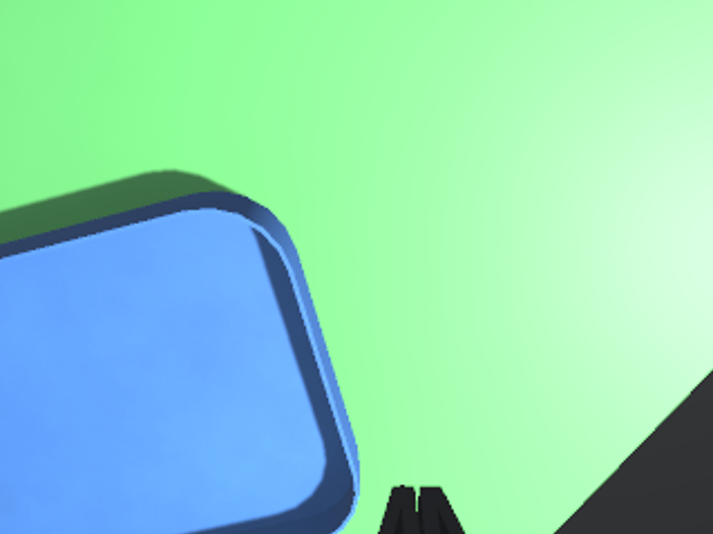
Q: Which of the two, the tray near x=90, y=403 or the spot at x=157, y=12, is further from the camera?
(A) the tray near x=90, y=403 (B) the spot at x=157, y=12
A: A
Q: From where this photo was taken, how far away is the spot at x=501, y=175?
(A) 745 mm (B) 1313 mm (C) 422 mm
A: C
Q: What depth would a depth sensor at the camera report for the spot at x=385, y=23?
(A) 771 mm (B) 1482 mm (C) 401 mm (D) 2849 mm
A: C
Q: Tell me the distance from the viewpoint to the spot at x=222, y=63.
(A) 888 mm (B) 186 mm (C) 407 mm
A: C
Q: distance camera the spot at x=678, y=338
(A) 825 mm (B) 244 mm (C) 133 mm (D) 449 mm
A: D
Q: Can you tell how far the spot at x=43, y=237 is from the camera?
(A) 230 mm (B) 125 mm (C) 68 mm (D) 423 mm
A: D
